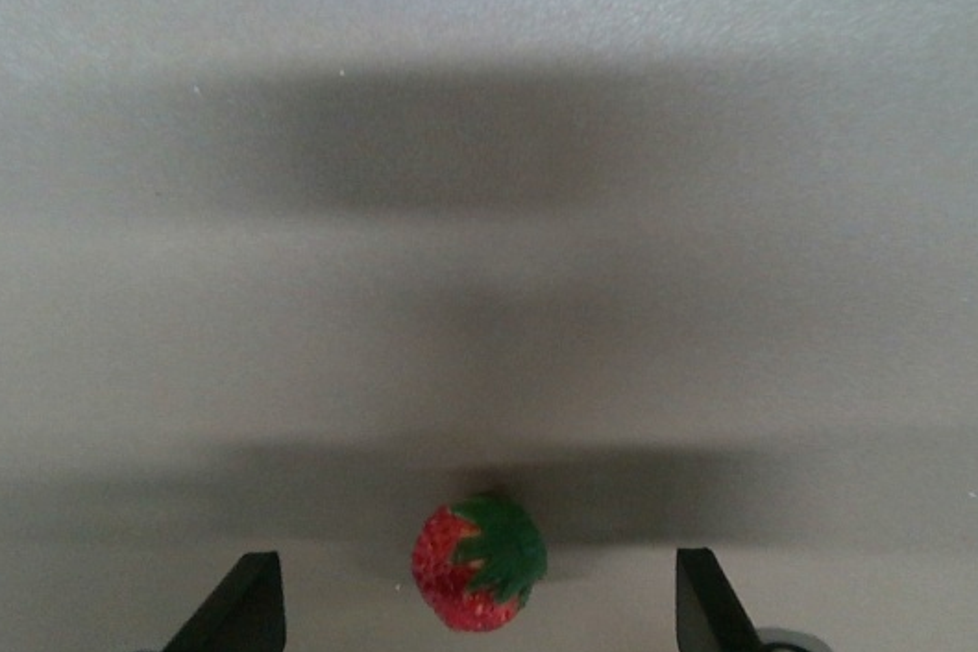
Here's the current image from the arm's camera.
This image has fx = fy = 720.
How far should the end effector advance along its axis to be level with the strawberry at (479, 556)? 7 mm
